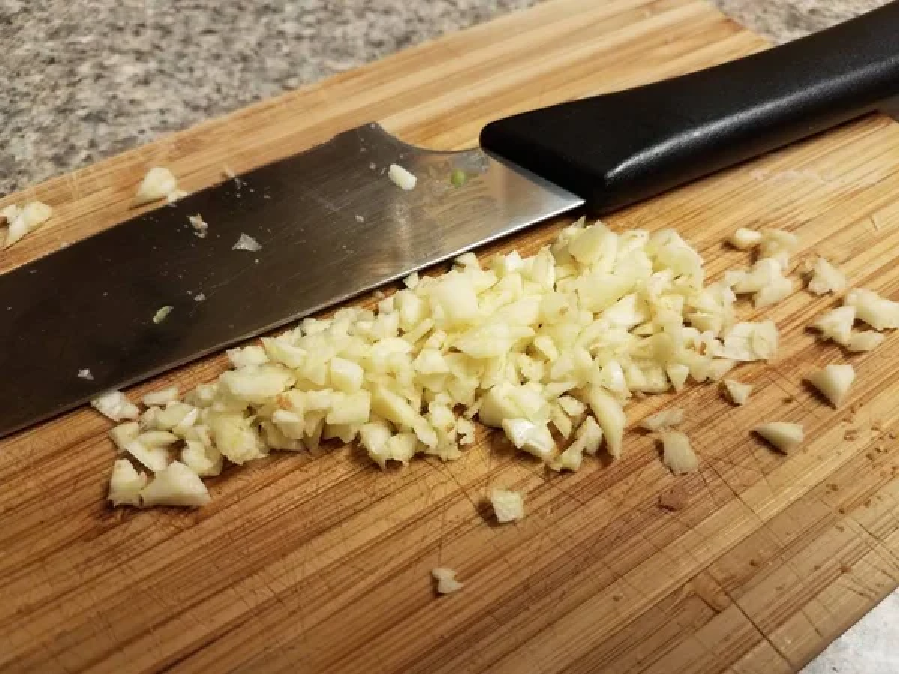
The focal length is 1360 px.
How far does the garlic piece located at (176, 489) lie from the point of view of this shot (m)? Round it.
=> 0.24 metres
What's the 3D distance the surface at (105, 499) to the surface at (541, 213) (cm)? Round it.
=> 11 centimetres
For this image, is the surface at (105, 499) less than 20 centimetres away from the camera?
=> Nope
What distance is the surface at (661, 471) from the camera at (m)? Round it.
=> 0.25 metres
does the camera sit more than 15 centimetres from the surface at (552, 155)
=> Yep
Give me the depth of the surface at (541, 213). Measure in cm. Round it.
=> 29 centimetres
